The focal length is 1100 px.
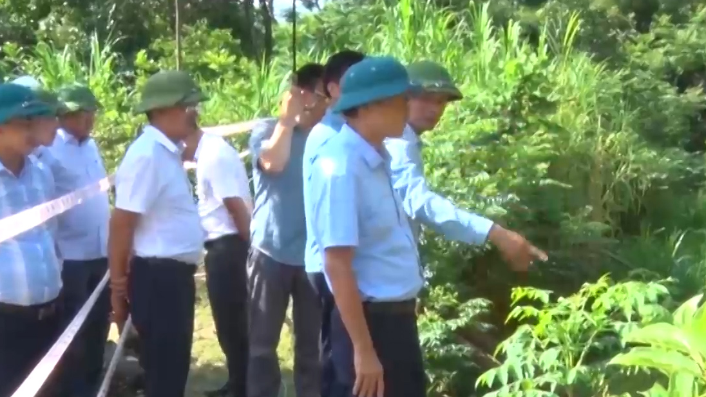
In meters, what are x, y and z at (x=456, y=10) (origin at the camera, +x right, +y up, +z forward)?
(1.20, 2.19, 12.83)

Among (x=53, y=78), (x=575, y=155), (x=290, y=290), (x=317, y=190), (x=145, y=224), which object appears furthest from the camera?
(x=53, y=78)

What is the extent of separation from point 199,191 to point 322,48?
5.09 meters

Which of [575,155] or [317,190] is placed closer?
[317,190]

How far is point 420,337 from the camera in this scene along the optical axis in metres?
5.42

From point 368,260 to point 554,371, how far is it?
2.27ft

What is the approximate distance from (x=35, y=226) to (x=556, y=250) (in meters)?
4.30

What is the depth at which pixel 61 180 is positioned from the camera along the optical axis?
5.20 m

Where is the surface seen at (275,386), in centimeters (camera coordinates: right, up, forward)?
(-37, -88, 513)

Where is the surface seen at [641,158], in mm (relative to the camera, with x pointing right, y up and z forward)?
(2524, 351, 9584)

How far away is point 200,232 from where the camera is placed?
13.6 feet

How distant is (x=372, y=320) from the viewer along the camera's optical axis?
3.43 m

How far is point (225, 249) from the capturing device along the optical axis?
529 cm

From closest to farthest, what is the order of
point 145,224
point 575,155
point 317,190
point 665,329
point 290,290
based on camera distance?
point 665,329 → point 317,190 → point 145,224 → point 290,290 → point 575,155

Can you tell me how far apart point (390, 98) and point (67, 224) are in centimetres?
235

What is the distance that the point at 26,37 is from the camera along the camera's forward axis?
19485mm

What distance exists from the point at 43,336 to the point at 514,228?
367cm

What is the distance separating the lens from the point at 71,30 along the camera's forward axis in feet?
56.8

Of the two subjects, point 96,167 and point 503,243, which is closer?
point 503,243

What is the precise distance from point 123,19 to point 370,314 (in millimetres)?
14692

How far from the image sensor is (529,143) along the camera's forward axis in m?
7.04

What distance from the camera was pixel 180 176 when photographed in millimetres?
4105

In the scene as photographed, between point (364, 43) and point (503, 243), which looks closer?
point (503, 243)
